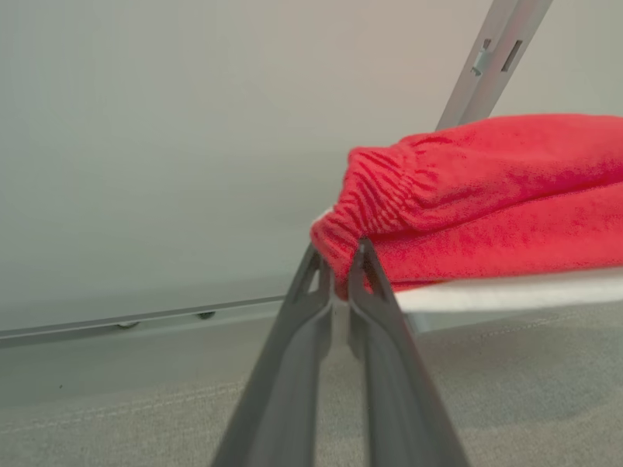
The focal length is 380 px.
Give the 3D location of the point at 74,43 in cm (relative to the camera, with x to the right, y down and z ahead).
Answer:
(-17.4, -14.0, 27.7)

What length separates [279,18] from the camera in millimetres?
293

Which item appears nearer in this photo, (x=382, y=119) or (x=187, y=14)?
(x=187, y=14)

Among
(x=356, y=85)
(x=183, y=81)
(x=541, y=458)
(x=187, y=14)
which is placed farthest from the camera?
(x=356, y=85)

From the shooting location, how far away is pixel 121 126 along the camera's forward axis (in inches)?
12.85

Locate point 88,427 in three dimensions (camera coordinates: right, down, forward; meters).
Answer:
(-0.131, 0.115, 0.226)

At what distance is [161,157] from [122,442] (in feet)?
0.77

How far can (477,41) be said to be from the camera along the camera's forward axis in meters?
0.34

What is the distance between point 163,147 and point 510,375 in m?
0.34

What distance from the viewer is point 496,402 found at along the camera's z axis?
256mm

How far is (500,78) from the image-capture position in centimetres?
37.1

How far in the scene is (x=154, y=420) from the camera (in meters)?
0.23

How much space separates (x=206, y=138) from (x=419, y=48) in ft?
0.69

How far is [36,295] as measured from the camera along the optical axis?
1.441 feet

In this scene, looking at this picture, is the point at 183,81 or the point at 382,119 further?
the point at 382,119

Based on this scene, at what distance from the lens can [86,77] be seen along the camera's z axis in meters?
0.29

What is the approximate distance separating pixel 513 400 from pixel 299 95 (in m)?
0.30
